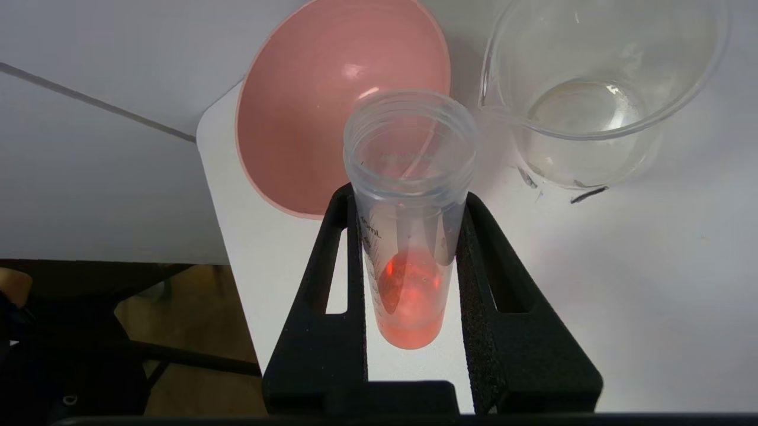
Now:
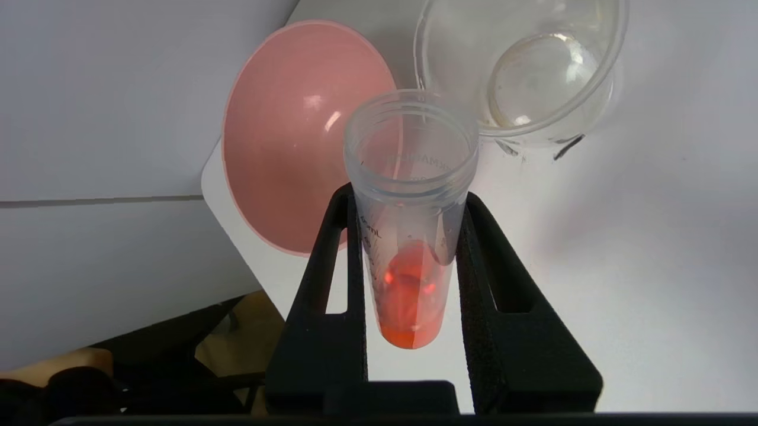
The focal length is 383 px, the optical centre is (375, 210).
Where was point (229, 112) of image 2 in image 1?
[266, 51]
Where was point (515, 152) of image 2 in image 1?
[534, 185]
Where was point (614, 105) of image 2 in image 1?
[645, 167]
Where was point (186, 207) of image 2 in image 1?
[179, 145]
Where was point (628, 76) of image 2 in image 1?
[665, 144]
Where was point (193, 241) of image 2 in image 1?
[166, 184]
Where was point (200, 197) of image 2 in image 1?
[193, 140]
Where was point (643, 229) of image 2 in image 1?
[640, 294]
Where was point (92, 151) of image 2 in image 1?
[104, 43]
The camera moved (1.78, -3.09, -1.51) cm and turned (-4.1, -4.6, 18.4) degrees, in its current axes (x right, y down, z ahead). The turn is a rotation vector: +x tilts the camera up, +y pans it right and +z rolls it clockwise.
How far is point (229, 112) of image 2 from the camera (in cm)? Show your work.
In image 1: (266, 51)
Lens distortion: small
Without the rotation = (266, 51) rotated by (4.1, 4.6, -18.4) degrees = (247, 61)
Disparity in y = 61 − 112 = -51 px
Pixels from centre = 61 − 210 = -149 px
Depth = (focal length × move down − pixels from centre × move ahead) ÷ disparity = (383 × (-3.09) − (-149) × (-1.51)) ÷ (-51) = (-1183.47 − 224.99) ÷ (-51) = -1408.46 ÷ (-51) = 27.6 cm
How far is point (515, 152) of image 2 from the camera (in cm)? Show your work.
In image 1: (534, 185)
Lens distortion: small
Without the rotation = (534, 185) rotated by (4.1, 4.6, -18.4) degrees = (552, 100)
Disparity in y = 100 − 152 = -52 px
Pixels from centre = 100 − 210 = -110 px
Depth = (focal length × move down − pixels from centre × move ahead) ÷ disparity = (383 × (-3.09) − (-110) × (-1.51)) ÷ (-52) = (-1183.47 − 166.1) ÷ (-52) = -1349.57 ÷ (-52) = 26.0 cm
